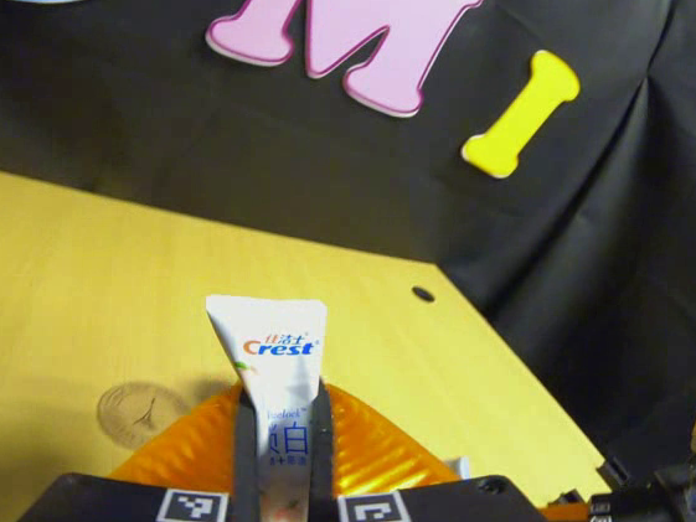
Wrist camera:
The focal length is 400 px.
> What's the z-distance of the spot at (597, 56) from the camera?
A) 86 centimetres B) 61 centimetres
B)
> Estimate how far from the lens the spot at (316, 127) is.
A) 27 centimetres B) 58 centimetres C) 12 centimetres
B)
> Based on this photo, what's the distance between the spot at (289, 130) and the spot at (597, 56)?
A) 105 centimetres B) 67 centimetres
B)
> Could you estimate how far the spot at (227, 205) is from the camera?
A) 64 centimetres B) 137 centimetres C) 14 centimetres D) 30 centimetres
A)
> What's the camera's distance to the spot at (343, 99)?
A) 27 centimetres B) 55 centimetres
B)
> Camera-to-spot at (268, 123) range?
A) 55 centimetres B) 221 centimetres C) 87 centimetres D) 139 centimetres
A)
> the spot at (252, 326) vs the spot at (289, 130), which is further away
A) the spot at (289, 130) B) the spot at (252, 326)
A)
